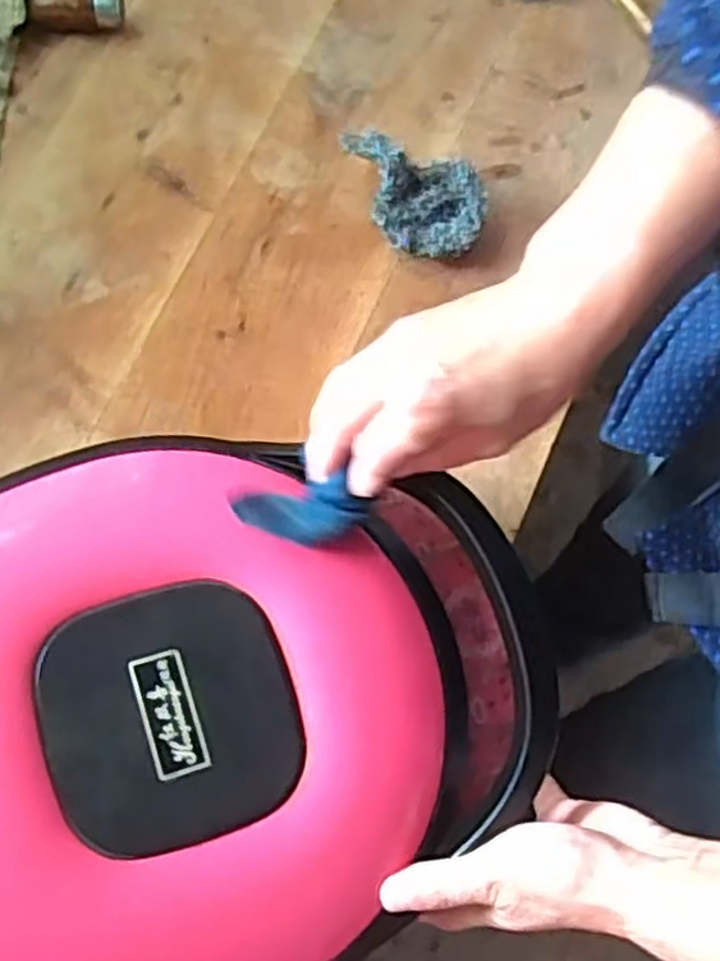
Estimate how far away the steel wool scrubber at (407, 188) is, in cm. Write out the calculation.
Edges: (344, 136), (472, 249)
Physical size ≈ 13.1 cm
Apparent size = sqrt((472 - 344)^2 + (249 - 136)^2) = 171 px
Focal length ≈ 840 px
Depth = focal length * physical size / apparent size = 840 * 13.1 / 171 = 64.4 cm
